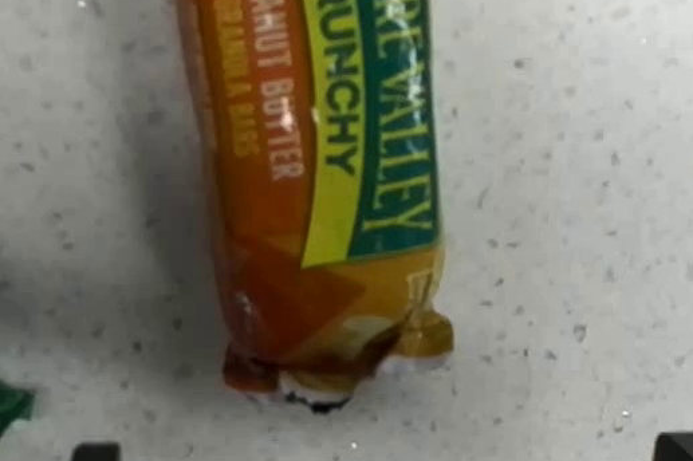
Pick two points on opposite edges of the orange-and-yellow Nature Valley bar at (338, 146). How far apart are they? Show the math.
True size ≈ 3.8 cm
Edges: (206, 155), (436, 140)
Size in the image = sqrt((436 - 206)^2 + (155 - 140)^2) = 230 px
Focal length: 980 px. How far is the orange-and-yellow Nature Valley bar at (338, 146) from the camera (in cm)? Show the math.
Distance from the camera = focal length * true size / size in the image = 980 * 3.8 / 230 = 16.2 cm
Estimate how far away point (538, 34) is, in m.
0.179
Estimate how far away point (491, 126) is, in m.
0.186
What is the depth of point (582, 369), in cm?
20.9
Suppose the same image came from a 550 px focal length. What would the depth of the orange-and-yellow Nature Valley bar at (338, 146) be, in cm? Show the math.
Distance from the camera = focal length * true size / size in the image = 550 * 3.8 / 230 = 9.1 cm
